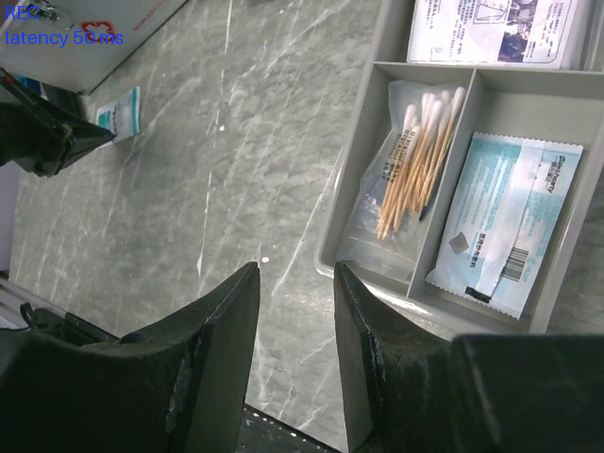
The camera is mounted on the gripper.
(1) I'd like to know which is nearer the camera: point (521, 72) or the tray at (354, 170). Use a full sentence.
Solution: In the comparison between point (521, 72) and the tray at (354, 170), the closer to the camera is point (521, 72).
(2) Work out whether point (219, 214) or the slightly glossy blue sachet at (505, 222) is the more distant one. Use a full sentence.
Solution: Given point (219, 214) and the slightly glossy blue sachet at (505, 222), the farther one from the lens is point (219, 214).
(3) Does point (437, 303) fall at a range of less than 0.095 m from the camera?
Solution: No.
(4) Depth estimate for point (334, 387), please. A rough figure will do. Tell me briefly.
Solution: The camera depth at point (334, 387) is 0.29 m.
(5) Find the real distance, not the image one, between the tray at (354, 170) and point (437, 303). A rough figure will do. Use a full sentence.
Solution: The straight-line distance between the tray at (354, 170) and point (437, 303) is 0.10 m.
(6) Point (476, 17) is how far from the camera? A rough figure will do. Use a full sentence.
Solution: In this image, the depth of point (476, 17) is roughly 0.22 m.
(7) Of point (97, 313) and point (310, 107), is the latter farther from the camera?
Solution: No.
